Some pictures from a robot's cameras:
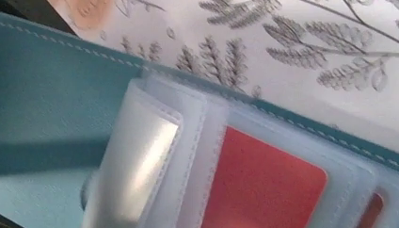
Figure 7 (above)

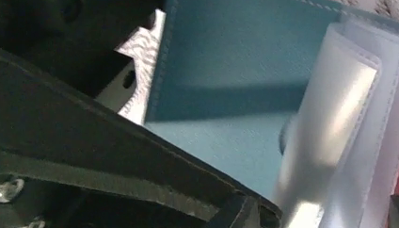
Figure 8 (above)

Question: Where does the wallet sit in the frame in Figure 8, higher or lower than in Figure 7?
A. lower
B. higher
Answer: B

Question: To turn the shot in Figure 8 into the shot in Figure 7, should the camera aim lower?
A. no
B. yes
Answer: A

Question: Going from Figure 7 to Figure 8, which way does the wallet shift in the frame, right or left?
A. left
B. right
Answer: B

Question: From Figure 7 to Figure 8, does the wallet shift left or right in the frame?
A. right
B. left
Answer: A

